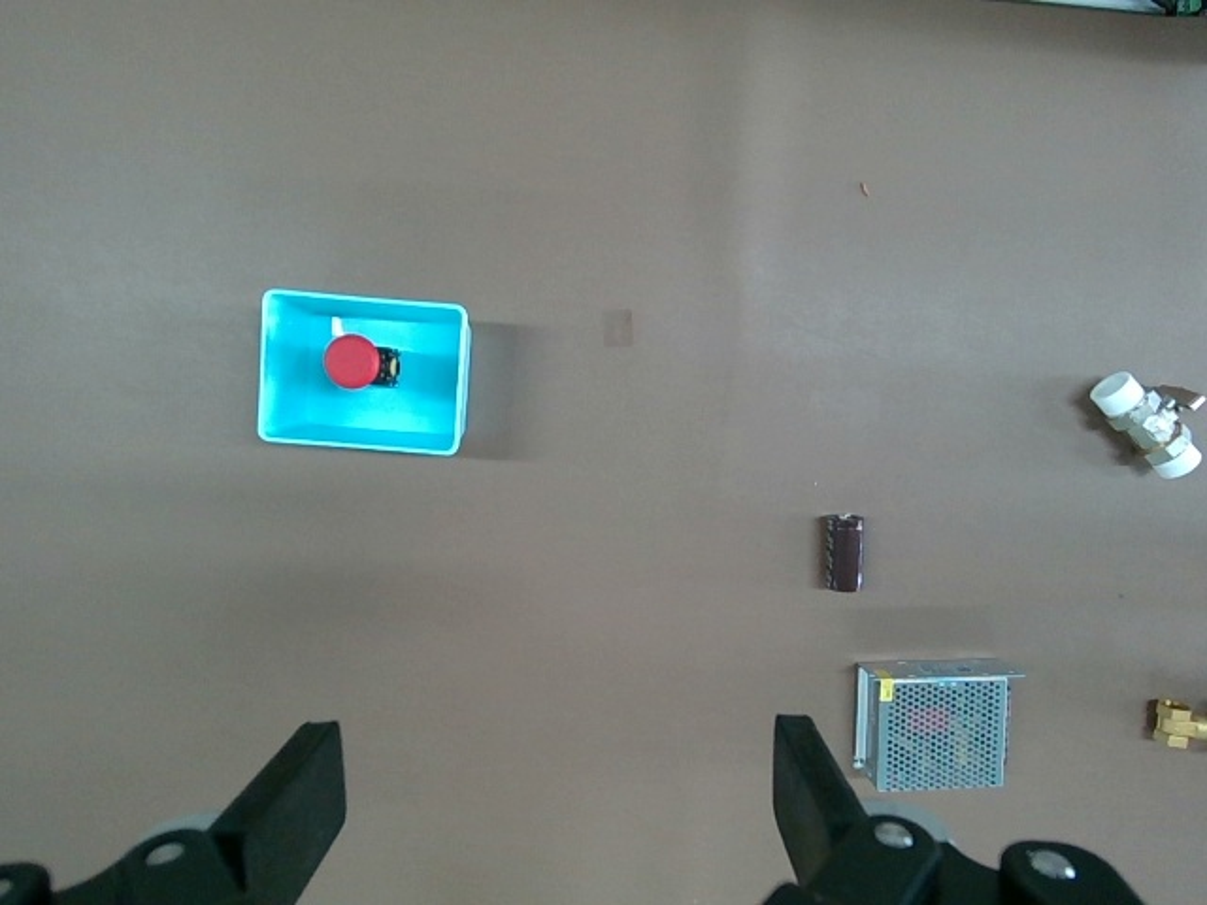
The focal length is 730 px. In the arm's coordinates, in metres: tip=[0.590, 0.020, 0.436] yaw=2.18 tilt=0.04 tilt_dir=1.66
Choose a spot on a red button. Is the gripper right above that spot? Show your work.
Red button: at (349, 359)
Going straight down, the gripper lands at: (580, 479)
Gap right in the picture ≈ -0.158 m
Gap up in the picture ≈ 0.099 m
Picture right, in the arm's axes = (cos(yaw), sin(yaw)) = (cos(2.18), sin(2.18)) = (-0.572, 0.820)
Picture up, in the arm's axes = (-sin(yaw), cos(yaw)) = (-0.820, -0.572)
Move = gap right × picture right + gap up × picture up = -0.158 × (-0.572, 0.820) + 0.099 × (-0.820, -0.572) = (0.009, -0.186) m
Target = tip + move = (0.590, 0.020) + (0.009, -0.186) = (0.599, -0.166) m
Distance to move = √(0.009² + (-0.186)²) = 0.186 m
Lined up (within 0.02 m)? 0.186 ≥ 0.02, so no
